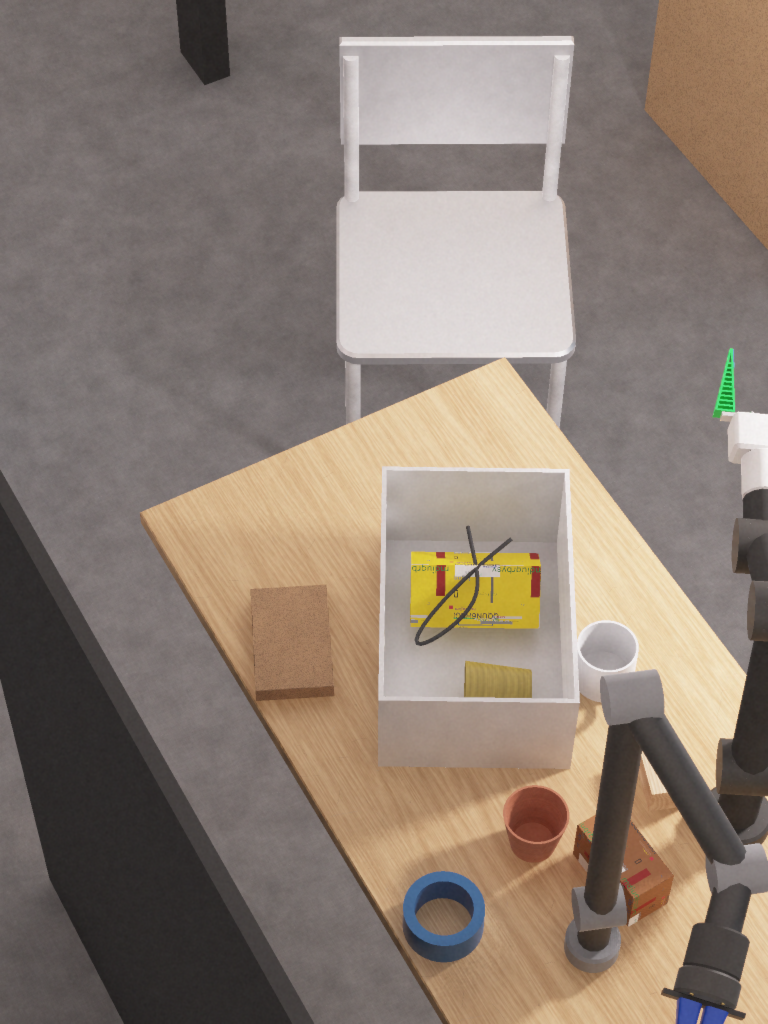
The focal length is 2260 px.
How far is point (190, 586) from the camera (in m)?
3.228
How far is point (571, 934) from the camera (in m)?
2.872
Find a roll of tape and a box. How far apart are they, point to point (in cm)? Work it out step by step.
Roll of tape: at (451, 891), depth ≈ 292.0 cm
Box: at (291, 642), depth ≈ 314.0 cm
Difference in the image plane ≈ 37.7 cm
Depth difference = 314.0 − 292.0 = 22.0 cm
Distance = √(difference in the image plane² + depth difference²) = √(37.7² + 22.0²) = 43.6 cm
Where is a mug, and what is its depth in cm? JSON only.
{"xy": [604, 654], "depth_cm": 315.8}
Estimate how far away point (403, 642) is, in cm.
317.0
